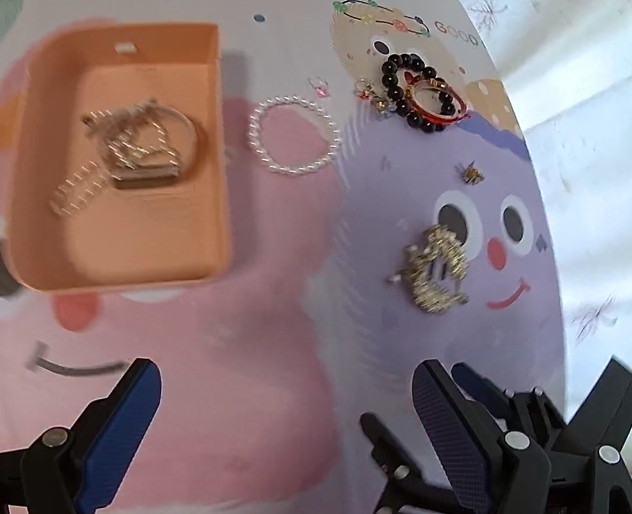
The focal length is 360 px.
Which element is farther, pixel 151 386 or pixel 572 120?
pixel 572 120

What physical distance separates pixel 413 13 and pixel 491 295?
13.49 inches

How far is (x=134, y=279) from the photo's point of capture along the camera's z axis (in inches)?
8.08

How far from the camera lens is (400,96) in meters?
0.305

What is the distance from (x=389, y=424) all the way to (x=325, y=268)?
135mm

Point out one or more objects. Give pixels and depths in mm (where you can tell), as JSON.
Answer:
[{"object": "cartoon-printed board", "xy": [260, 340], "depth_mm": 233}, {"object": "black bead bracelet", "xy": [413, 93]}, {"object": "peach tray", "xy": [201, 246], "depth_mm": 225}, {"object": "pearl bracelet", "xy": [293, 137]}]

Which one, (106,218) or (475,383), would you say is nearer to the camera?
(106,218)

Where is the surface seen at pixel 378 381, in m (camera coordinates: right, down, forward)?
(0.049, 0.095, 0.263)

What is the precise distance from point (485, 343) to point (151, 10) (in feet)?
1.414

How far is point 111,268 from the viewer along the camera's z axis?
0.200 m

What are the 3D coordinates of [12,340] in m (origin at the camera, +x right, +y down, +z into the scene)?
(-0.194, 0.053, 0.166)

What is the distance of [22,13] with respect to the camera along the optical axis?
0.186 metres

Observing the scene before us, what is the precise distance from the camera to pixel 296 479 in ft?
0.743

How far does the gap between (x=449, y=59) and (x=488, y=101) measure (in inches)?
2.74

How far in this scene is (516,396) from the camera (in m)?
0.213

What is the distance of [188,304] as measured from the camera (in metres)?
0.218

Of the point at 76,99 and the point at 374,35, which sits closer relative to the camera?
the point at 76,99

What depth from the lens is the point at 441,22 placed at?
38.4cm
